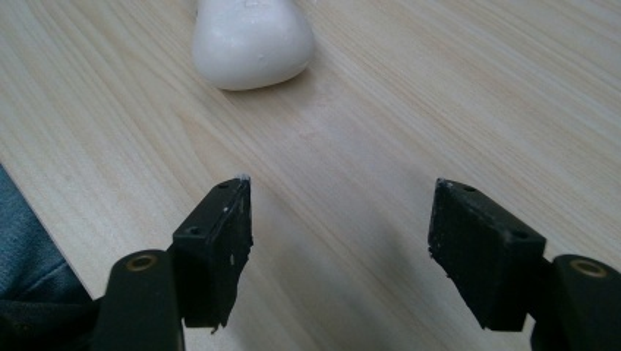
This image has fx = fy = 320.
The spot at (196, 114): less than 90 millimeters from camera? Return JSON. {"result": false}
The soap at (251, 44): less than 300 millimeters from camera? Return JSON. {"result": true}
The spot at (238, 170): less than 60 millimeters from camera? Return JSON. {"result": false}
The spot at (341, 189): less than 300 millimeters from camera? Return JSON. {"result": true}
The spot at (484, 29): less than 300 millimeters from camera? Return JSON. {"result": true}
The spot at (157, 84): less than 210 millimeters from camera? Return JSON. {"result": true}
